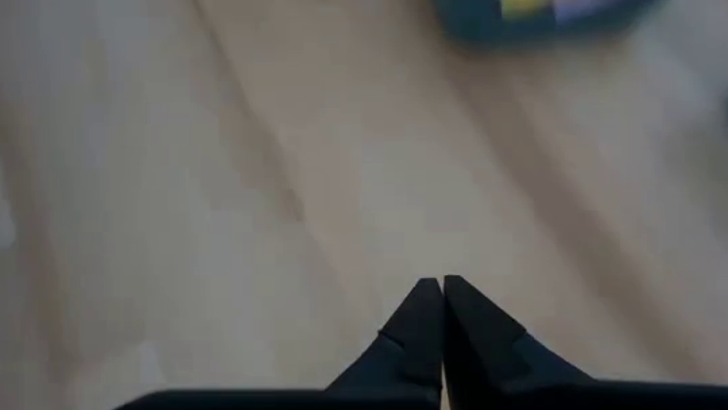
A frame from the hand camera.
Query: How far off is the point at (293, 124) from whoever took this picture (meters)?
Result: Roughly 0.253 meters
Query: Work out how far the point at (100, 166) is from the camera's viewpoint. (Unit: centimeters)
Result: Roughly 24.9 centimeters
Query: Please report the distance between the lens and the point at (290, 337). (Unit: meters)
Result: Roughly 0.212 meters
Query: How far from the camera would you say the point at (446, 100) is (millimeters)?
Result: Roughly 255 millimeters
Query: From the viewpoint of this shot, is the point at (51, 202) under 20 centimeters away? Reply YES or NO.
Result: NO
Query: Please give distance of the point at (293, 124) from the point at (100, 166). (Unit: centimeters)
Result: Roughly 10.8 centimeters
